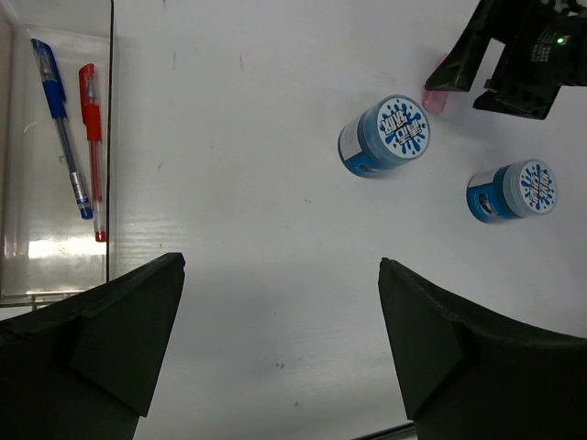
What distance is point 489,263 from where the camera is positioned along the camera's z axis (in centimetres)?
44.5

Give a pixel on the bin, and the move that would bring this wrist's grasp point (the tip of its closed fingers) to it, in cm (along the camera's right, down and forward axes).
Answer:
(37, 247), offset (-19.2, 0.2, 12.6)

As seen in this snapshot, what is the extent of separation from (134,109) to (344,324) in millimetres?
284

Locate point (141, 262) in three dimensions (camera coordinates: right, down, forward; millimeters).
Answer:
(-128, 33, 303)

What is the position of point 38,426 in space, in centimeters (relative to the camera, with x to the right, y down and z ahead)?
(-5.1, 4.0, 7.1)

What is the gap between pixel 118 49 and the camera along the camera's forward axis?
0.315m

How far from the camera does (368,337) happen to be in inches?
14.67

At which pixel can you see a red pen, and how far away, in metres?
(92, 151), 0.293 metres

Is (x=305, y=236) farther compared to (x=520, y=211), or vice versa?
(x=520, y=211)

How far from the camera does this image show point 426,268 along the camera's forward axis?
1.344ft

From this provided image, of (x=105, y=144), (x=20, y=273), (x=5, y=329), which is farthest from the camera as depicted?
(x=105, y=144)

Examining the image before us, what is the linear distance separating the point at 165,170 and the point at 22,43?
147 mm

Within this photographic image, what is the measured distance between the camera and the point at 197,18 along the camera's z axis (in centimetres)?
34.5

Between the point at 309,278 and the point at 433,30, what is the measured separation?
1.167ft

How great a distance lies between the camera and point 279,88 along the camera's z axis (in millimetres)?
368

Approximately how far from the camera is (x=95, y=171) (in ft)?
0.960

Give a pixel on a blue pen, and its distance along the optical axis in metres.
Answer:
[58, 119], 0.286 metres

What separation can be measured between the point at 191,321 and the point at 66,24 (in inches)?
10.76

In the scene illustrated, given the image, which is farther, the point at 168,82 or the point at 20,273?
the point at 168,82

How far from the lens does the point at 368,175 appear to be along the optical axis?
384 millimetres
